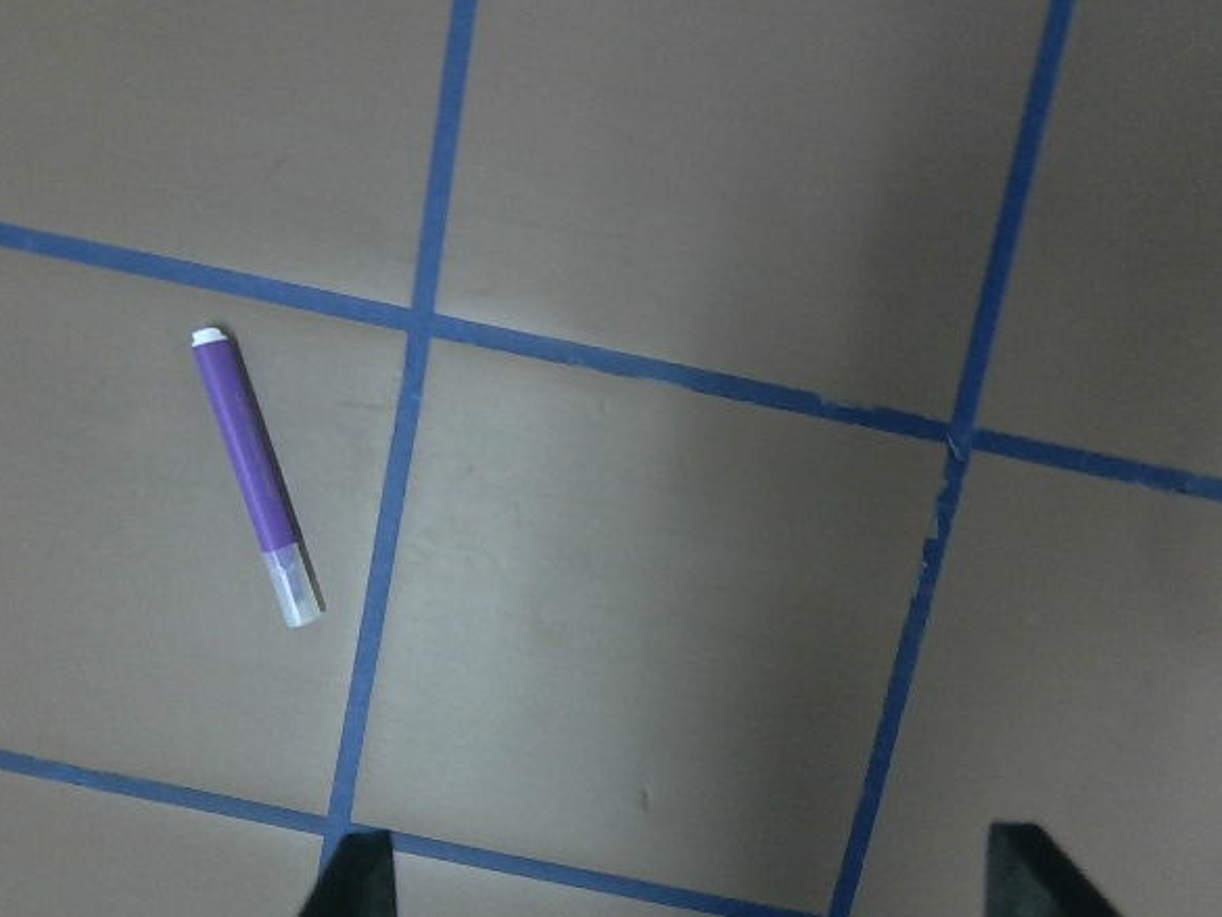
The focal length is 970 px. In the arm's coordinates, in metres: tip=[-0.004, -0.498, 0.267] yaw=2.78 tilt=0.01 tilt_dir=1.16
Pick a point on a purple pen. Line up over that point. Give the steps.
Purple pen: pixel (255, 479)
Spot straight below the gripper: (641, 551)
Offset right in the picture ≈ -0.168 m
Offset up in the picture ≈ 0.037 m
Picture right, in the arm's axes = (cos(yaw), sin(yaw)) = (cos(2.78), sin(2.78)) = (-0.935, 0.354)
Picture up, in the arm's axes = (-sin(yaw), cos(yaw)) = (-0.354, -0.935)
Move = offset right × picture right + offset up × picture up = -0.168 × (-0.935, 0.354) + 0.037 × (-0.354, -0.935) = (0.144, -0.094) m
Target = tip + move = (-0.004, -0.498) + (0.144, -0.094) = (0.140, -0.592) m
Length of the move = √(0.144² + (-0.094)²) = 0.172 m
Already lined up (within 0.02 m)? 0.172 ≥ 0.02, so no
